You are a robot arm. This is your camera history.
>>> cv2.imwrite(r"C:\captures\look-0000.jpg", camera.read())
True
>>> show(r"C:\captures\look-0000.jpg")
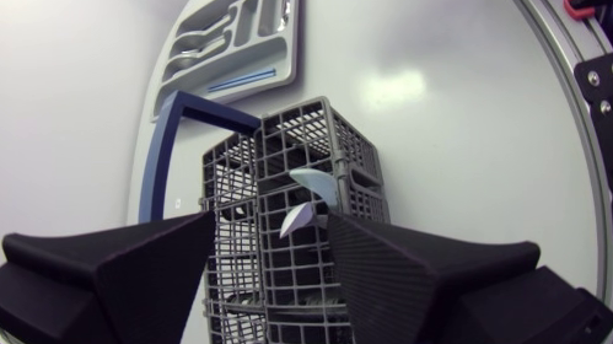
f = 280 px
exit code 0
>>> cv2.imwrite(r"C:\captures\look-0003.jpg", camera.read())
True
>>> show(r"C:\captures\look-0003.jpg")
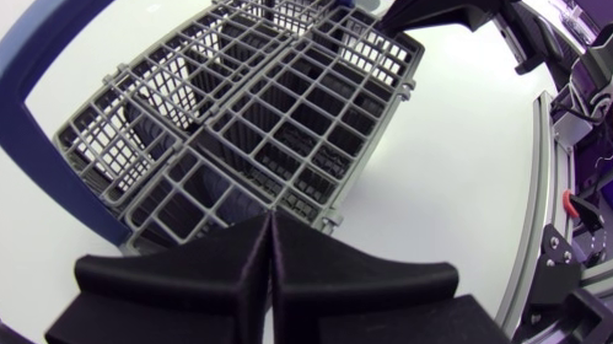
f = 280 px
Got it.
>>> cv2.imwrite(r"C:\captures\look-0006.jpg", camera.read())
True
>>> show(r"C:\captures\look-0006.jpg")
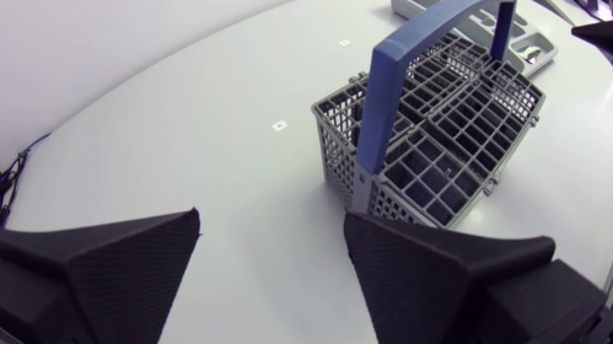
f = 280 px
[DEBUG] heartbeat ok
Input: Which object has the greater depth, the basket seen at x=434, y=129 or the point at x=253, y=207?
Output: The point at x=253, y=207, I'd say.
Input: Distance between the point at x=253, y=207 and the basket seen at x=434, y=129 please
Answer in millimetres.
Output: 213 mm
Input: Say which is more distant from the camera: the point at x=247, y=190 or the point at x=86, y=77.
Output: It's the point at x=86, y=77.
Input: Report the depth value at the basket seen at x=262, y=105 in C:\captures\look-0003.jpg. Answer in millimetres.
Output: The basket seen at x=262, y=105 in C:\captures\look-0003.jpg sits about 149 mm away.
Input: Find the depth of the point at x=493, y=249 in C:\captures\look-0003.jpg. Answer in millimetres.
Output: Looks like 254 mm.
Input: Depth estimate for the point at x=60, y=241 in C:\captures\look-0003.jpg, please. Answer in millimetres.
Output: Maybe 186 mm.
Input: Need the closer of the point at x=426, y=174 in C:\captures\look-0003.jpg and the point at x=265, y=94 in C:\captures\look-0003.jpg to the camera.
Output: The point at x=265, y=94 in C:\captures\look-0003.jpg is closest.
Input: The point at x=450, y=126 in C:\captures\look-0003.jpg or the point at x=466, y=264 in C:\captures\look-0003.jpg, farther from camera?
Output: The point at x=450, y=126 in C:\captures\look-0003.jpg is more distant.
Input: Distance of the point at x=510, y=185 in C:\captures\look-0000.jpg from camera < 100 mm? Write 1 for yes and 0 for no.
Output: 0
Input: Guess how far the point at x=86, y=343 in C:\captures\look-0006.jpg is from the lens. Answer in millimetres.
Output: The depth is 37 mm.
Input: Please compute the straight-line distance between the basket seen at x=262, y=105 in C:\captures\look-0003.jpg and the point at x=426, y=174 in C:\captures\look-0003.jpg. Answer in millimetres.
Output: I get 204 mm.
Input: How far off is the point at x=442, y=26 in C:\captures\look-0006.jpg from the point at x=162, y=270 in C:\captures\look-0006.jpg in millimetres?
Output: Close to 167 mm.
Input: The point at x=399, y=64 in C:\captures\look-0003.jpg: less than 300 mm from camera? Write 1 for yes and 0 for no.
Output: 1
